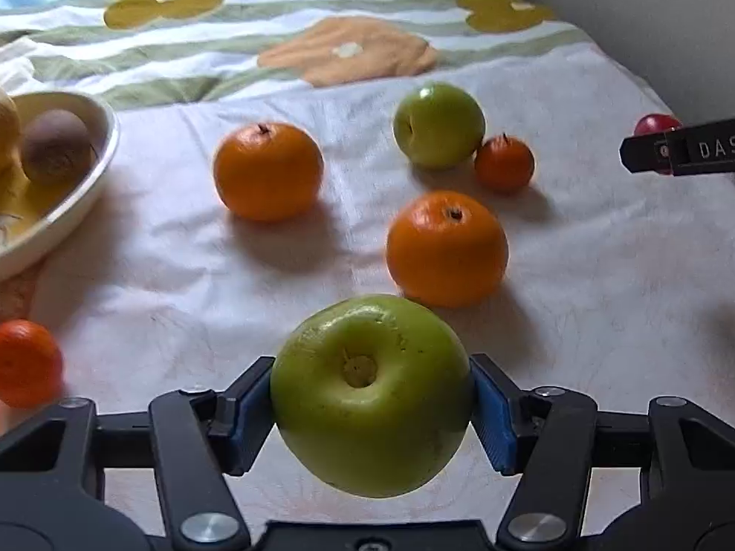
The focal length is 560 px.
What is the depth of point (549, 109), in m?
0.41
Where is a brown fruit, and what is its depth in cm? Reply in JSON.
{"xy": [56, 145], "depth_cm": 29.5}
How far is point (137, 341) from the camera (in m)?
0.24
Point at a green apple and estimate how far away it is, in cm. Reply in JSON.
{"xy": [371, 396], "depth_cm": 11.5}
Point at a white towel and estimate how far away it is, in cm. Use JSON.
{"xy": [609, 262], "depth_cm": 28.8}
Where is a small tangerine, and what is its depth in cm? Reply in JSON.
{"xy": [504, 164], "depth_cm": 31.6}
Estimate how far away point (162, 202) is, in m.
0.31
